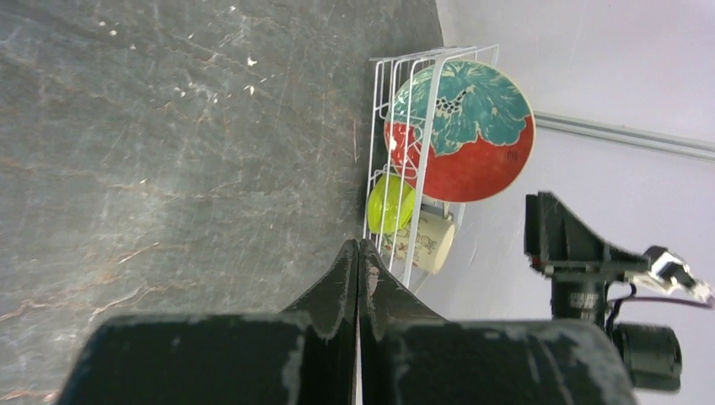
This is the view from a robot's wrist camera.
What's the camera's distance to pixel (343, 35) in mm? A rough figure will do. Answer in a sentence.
Seen from the camera, pixel (343, 35) lies at a depth of 439 mm.
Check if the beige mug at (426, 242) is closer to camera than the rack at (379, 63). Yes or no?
no
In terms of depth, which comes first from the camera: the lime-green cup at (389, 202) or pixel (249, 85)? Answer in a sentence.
Looking at the lime-green cup at (389, 202) and pixel (249, 85), what sits nearer the lens is pixel (249, 85).
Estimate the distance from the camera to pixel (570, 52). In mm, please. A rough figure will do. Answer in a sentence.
From where the picture was taken, pixel (570, 52) is about 668 mm away.
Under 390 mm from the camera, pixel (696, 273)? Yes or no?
no
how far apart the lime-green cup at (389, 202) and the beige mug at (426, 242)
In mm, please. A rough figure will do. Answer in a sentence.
The beige mug at (426, 242) lies at a distance from the lime-green cup at (389, 202) of about 108 mm.
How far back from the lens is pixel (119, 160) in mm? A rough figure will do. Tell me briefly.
The camera sees pixel (119, 160) at a depth of 257 mm.
